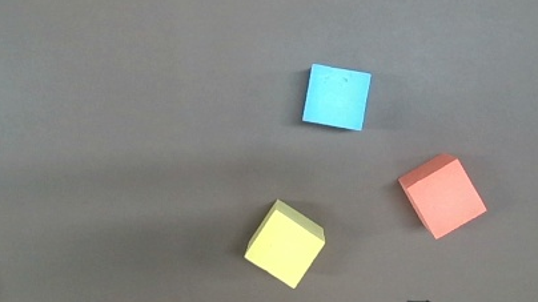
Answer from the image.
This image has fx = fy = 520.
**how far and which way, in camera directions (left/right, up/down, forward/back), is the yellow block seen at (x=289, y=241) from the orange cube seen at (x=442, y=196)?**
left: 158 mm, then down: 46 mm, then back: 3 mm

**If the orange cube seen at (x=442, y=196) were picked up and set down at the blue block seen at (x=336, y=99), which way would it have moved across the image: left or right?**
left

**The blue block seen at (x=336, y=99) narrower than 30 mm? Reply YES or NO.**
NO

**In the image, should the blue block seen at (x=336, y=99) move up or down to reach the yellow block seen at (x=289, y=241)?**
down

